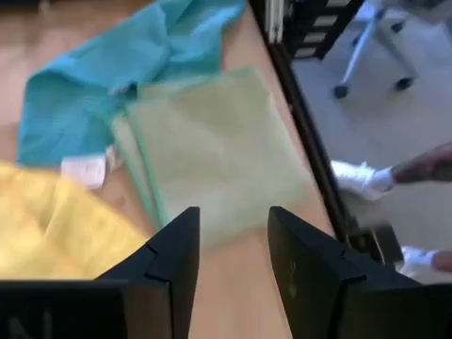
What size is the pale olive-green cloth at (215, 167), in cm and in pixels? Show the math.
Actual span ≈ 20.7 cm
Edges: (175, 83), (246, 230)
Span in pixels = √((246 - 175)² + (230 - 83)²) = 163 px
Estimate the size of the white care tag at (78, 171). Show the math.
Actual span ≈ 4.8 cm
Edges: (61, 171), (104, 171)
Span in pixels = 104 - 61 = 43 px
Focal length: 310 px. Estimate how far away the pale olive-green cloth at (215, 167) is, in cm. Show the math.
Depth = focal length × actual span / span in pixels = 310 × 20.7 / 163 = 39.4 cm
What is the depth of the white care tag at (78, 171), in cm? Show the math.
Depth = focal length × actual span / span in pixels = 310 × 4.8 / 43 = 34.6 cm
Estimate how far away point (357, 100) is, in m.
1.51
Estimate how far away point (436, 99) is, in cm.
159.9
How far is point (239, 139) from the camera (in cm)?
39.9
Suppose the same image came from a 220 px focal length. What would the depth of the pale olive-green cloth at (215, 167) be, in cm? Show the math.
Depth = focal length × actual span / span in pixels = 220 × 20.7 / 163 = 27.9 cm
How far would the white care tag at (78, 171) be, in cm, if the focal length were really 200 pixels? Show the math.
Depth = focal length × actual span / span in pixels = 200 × 4.8 / 43 = 22.3 cm
